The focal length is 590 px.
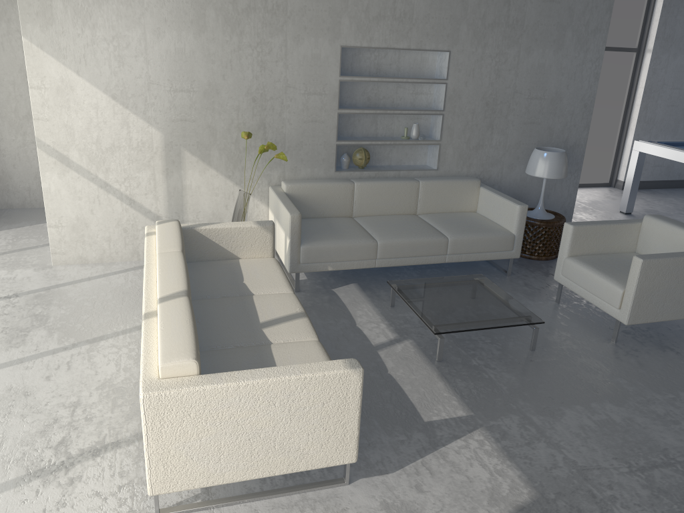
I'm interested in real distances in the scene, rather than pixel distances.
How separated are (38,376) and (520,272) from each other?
140 inches

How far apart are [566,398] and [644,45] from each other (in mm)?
5946

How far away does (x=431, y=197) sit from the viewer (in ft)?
16.3

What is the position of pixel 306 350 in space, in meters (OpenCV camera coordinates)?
(-0.16, 0.44, 2.75)

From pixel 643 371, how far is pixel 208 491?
2.55 metres

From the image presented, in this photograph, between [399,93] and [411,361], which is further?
[399,93]

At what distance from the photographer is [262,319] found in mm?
3011

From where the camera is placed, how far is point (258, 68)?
444 centimetres

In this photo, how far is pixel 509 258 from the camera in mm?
4703

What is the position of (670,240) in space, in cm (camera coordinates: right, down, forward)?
(222, -11, 401)

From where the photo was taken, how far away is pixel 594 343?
12.3ft

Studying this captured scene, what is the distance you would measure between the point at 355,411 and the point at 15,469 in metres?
1.45

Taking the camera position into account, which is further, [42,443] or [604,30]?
[604,30]

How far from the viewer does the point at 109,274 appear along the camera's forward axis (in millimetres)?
4413

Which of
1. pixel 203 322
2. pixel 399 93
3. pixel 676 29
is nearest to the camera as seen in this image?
pixel 203 322

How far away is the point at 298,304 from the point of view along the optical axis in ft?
10.6

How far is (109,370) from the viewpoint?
3.20 meters

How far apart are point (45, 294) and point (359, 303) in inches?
84.5

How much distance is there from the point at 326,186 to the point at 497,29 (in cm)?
193

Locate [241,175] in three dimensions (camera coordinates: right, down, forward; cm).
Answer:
(-79, -64, 468)

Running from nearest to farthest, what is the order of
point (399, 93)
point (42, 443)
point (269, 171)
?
point (42, 443) → point (269, 171) → point (399, 93)

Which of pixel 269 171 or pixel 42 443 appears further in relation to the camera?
pixel 269 171

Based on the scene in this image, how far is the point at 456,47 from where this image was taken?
4.82m
